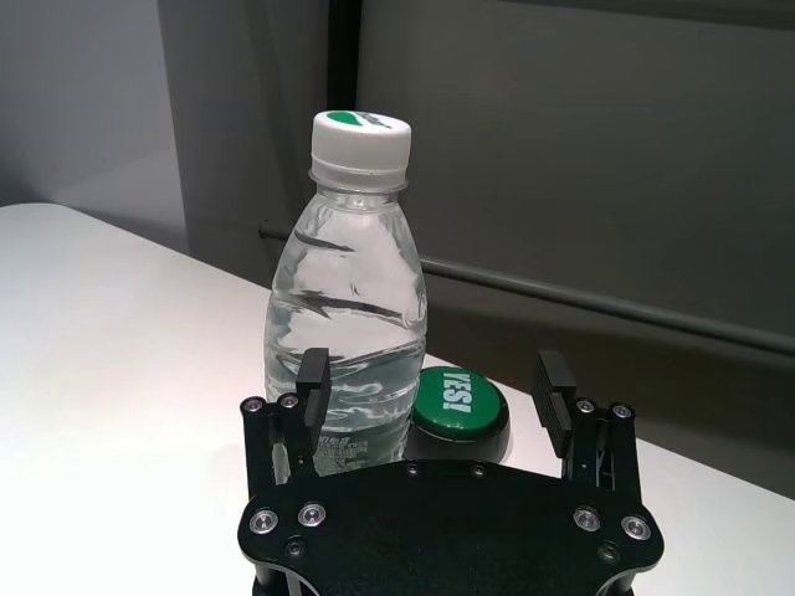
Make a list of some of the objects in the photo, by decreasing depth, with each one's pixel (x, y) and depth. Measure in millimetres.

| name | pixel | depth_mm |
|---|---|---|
| green push button | [452, 404] | 321 |
| clear plastic water bottle | [348, 281] | 155 |

